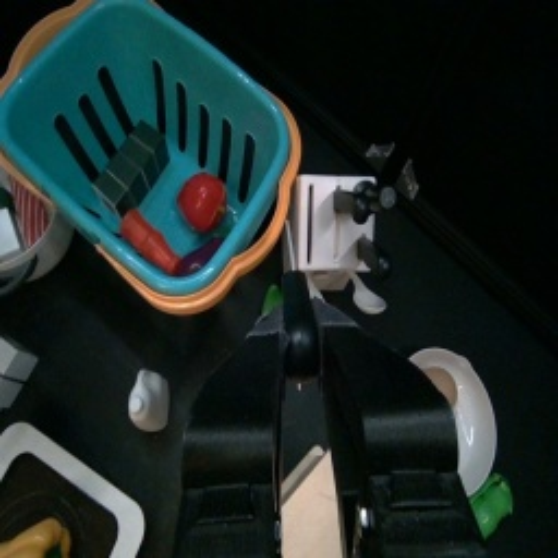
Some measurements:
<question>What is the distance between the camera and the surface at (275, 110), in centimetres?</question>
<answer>The surface at (275, 110) sits 33.6 cm from the camera.</answer>
